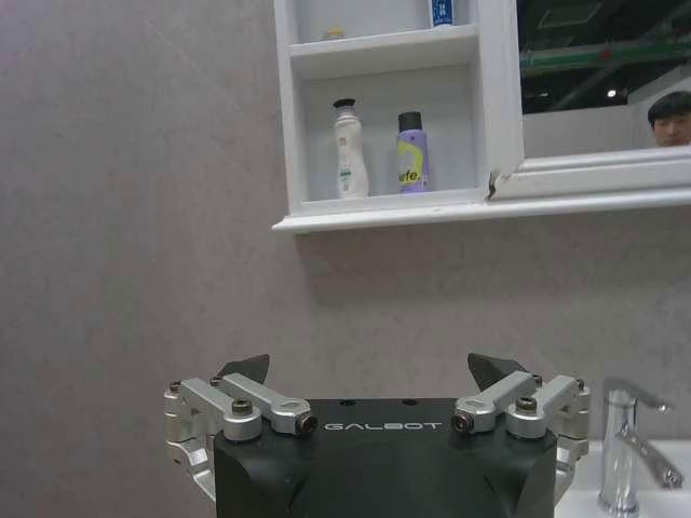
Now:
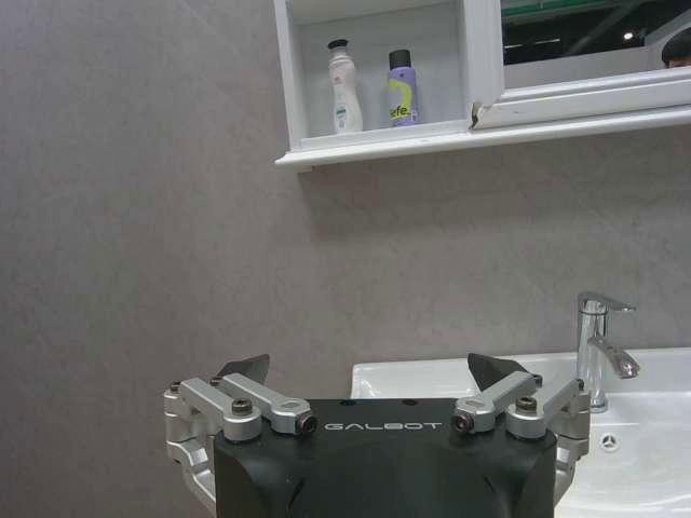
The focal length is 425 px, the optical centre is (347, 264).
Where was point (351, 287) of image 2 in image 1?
[350, 361]
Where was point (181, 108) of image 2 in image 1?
[174, 161]
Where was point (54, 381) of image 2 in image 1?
[8, 454]
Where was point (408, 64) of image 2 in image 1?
[419, 127]
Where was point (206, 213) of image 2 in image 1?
[194, 273]
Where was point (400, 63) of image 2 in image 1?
[410, 125]
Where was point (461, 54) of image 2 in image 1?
[475, 119]
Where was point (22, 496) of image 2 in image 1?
out of view
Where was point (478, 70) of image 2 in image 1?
[496, 138]
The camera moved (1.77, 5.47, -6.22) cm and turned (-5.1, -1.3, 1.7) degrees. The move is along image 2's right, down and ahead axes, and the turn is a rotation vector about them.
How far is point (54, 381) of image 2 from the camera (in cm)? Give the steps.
In image 1: (8, 454)
Lens distortion: small
With the camera's turn undone = (8, 454) rotated by (5.1, 1.3, -1.7) degrees = (40, 417)
Parallax in y = 417 - 381 = 36 px
Pixels from centre = 417 - 264 = 153 px
Depth = (focal length * move down - pixels from centre * move ahead) / parallax = (425 * 5.47 - 153 * (-6.22)) / 36 = (2324.75 - (-951.66)) / 36 = 3276.41 / 36 = 91.0 cm
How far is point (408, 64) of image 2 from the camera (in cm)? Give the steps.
In image 1: (419, 127)
Lens distortion: small
With the camera's turn undone = (419, 127) rotated by (5.1, 1.3, -1.7) degrees = (427, 81)
Parallax in x = 427 - 408 = 19 px
Pixels from centre = 427 - 347 = 80 px
Depth = (focal length * move right - pixels from centre * move ahead) / parallax = (425 * 1.77 - 80 * (-6.22)) / 19 = (752.25 - (-497.6)) / 19 = 1249.85 / 19 = 65.8 cm
